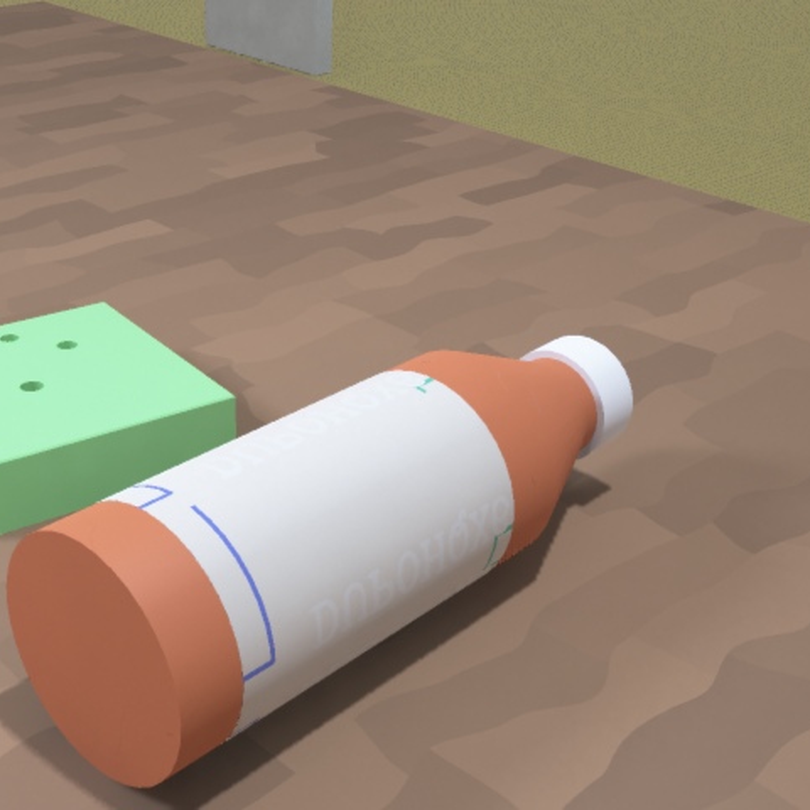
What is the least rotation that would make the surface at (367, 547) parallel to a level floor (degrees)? about 63 degrees
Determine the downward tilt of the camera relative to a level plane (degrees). about 27 degrees
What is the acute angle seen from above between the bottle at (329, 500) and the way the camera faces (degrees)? about 39 degrees
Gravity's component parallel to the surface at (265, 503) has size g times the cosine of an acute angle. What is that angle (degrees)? about 65 degrees
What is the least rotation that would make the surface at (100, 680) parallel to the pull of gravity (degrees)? about 0 degrees
